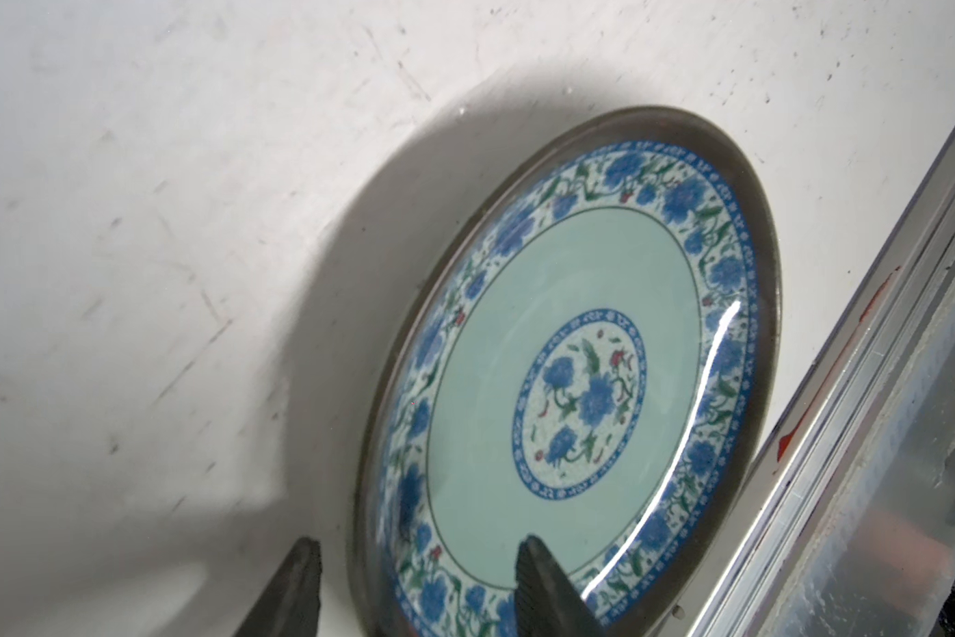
sideways offset the teal plate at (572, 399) vs gripper
(Unit: centimetres)
=> Right 4.4 centimetres
What's the end-effector-frame vertical offset between the gripper's line and the teal plate, in centimetres?
=> Up 0.6 centimetres
Give me the depth of the teal plate. (Unit: centimetres)
=> ~12.7 centimetres
